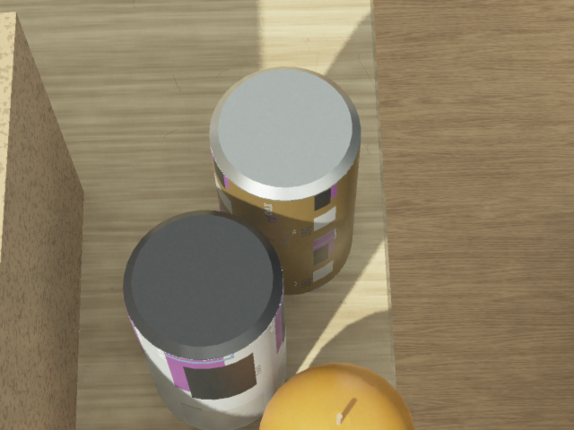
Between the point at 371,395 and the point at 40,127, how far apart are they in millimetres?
188

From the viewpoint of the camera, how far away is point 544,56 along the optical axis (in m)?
1.55

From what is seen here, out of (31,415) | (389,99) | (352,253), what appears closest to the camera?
(31,415)

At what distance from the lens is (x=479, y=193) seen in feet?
4.84

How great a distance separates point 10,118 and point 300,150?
0.12 m

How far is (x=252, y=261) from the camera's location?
1.678 ft

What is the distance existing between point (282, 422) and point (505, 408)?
86.2cm

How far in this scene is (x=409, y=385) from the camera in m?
1.38

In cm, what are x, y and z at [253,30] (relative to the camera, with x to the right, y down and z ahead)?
(-1.9, -10.4, 70.1)

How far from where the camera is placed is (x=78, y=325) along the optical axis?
2.058ft

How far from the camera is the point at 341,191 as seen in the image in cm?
54.4

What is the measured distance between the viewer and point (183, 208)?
65.6cm

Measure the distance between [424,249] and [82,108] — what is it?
81.7 centimetres

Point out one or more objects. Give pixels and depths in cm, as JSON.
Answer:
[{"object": "can", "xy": [291, 167], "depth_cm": 52.9}]

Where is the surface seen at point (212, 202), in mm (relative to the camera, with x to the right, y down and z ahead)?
(-40, -6, 657)

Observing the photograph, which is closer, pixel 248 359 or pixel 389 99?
pixel 248 359

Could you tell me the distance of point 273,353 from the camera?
54.1 cm

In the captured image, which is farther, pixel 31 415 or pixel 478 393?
pixel 478 393
